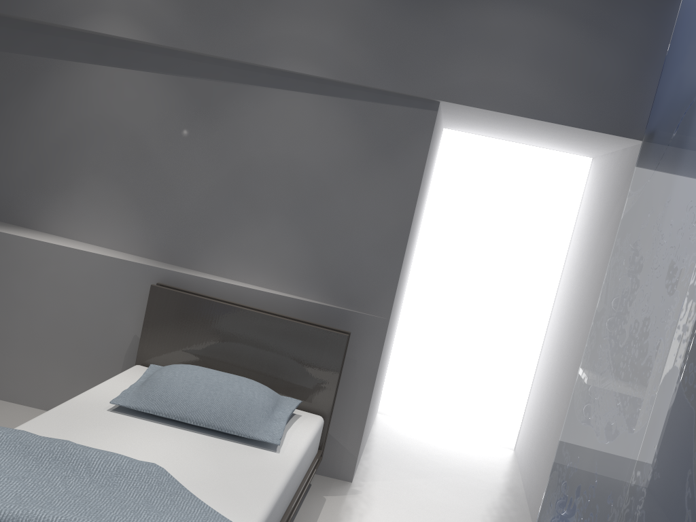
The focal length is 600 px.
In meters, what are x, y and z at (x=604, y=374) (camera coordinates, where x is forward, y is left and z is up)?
(2.49, -1.06, -0.47)

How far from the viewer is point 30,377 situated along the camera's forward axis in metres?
3.21

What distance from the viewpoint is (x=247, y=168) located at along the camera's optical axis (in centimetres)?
310

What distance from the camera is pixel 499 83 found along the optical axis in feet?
9.28

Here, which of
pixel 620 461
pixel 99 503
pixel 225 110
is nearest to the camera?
pixel 99 503

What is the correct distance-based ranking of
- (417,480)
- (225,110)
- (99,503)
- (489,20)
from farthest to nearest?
(417,480), (225,110), (489,20), (99,503)

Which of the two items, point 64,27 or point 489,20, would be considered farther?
point 64,27

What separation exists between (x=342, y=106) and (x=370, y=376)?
4.50 ft

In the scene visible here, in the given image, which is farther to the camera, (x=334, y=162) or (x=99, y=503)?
(x=334, y=162)

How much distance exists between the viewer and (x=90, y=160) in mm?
3249

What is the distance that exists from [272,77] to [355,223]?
846 millimetres

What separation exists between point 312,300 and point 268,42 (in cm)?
130

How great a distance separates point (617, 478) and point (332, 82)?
2120 mm

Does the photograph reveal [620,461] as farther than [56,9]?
No

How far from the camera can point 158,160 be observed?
318 centimetres

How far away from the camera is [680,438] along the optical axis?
1.63 m

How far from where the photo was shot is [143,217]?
3228 millimetres

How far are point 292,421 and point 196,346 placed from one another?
65 cm

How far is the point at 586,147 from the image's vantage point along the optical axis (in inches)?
134

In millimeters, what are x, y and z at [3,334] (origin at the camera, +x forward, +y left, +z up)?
(3189, 1825, -390)

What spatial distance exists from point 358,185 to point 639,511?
6.07 feet

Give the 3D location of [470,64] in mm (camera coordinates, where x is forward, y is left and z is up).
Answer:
(2836, -577, 926)

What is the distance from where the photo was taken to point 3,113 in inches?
130
